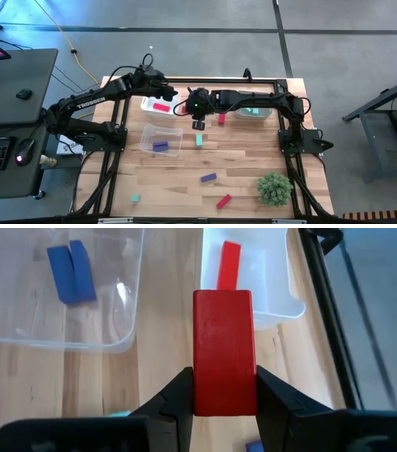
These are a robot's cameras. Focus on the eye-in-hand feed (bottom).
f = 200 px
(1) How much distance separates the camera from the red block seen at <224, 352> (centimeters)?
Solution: 9.4 cm
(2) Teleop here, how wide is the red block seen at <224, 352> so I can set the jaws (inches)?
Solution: 1.1 in
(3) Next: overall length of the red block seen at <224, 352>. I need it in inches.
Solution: 2.3 in
